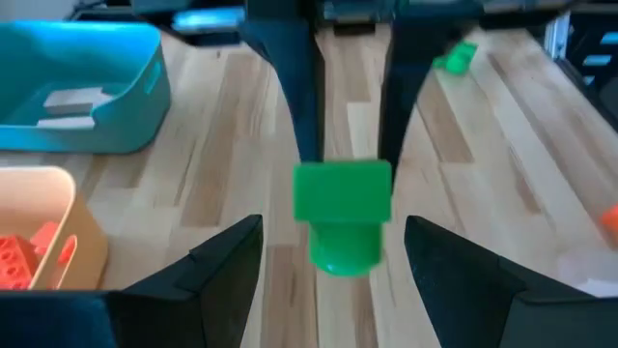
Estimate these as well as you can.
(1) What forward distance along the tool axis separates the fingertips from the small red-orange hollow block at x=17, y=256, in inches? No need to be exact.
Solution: 4 inches
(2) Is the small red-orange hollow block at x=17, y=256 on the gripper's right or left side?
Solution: left
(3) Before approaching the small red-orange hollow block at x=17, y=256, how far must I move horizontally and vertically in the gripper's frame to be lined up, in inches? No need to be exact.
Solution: 9 inches left and 3 inches down
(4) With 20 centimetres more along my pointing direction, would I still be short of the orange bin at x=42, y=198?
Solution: no
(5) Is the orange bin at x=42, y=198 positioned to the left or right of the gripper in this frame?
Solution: left
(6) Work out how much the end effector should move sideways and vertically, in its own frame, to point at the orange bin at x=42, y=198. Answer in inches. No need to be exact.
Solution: 9 inches left and 2 inches down
